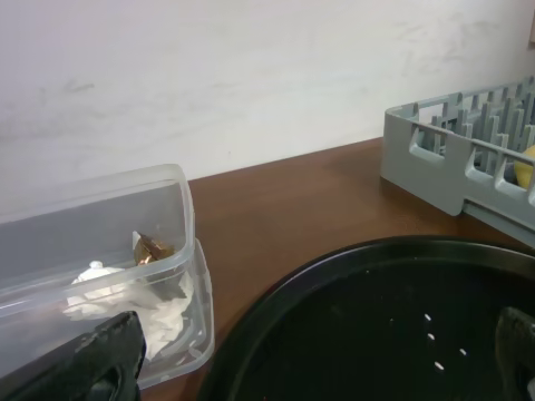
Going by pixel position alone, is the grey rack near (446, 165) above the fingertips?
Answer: yes
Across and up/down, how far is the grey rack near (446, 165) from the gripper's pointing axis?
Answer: 154 mm right, 84 mm down
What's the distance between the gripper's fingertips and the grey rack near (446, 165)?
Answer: around 392 mm
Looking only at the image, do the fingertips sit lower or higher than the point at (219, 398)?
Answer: higher
